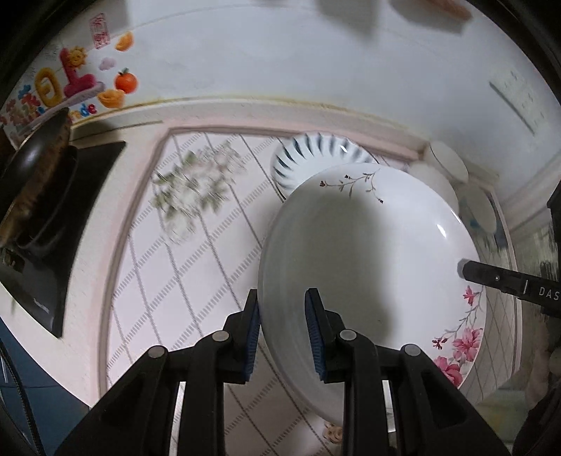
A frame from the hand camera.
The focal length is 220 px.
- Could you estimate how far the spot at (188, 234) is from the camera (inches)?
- 11.2 inches
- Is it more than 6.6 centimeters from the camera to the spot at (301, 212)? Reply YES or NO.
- YES
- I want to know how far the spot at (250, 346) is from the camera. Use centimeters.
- 7.7 centimeters
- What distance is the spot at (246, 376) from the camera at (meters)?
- 0.065 meters
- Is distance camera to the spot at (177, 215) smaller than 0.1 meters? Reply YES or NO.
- NO
